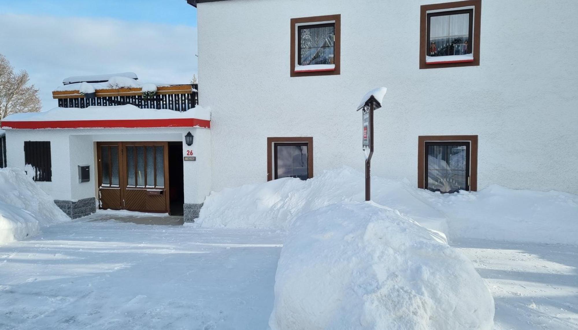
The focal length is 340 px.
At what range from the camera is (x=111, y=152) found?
10.3m

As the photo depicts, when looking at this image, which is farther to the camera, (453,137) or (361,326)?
(453,137)

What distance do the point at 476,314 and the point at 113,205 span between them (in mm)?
10114

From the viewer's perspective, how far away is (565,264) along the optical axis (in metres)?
5.33

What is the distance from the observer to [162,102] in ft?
30.6

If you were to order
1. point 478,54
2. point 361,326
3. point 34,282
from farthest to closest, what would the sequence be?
point 478,54 > point 34,282 > point 361,326

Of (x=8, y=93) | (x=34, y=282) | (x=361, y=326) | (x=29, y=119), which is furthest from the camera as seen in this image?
(x=8, y=93)

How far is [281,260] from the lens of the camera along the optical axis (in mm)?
3475

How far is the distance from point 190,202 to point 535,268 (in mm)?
7151

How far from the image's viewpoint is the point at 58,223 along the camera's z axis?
8734 millimetres

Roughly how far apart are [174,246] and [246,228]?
1.87 meters

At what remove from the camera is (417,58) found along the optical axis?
812 centimetres

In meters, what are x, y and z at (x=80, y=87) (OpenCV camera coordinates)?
(-5.82, -2.17, 9.59)

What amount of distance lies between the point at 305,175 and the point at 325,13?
13.5 ft

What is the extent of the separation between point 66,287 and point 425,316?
4.40 meters

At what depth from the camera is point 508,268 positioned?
5.09 m

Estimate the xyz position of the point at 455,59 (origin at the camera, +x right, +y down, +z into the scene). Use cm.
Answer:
(386, -246, 798)

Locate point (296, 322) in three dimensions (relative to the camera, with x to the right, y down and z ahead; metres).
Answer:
(0.07, 1.38, 3.01)

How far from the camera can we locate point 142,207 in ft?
33.1

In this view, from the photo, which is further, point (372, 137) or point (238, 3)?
point (238, 3)

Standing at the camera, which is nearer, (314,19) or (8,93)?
(314,19)

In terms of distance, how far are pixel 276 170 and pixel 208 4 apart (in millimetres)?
4787

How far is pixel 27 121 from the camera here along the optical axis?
9.16 m
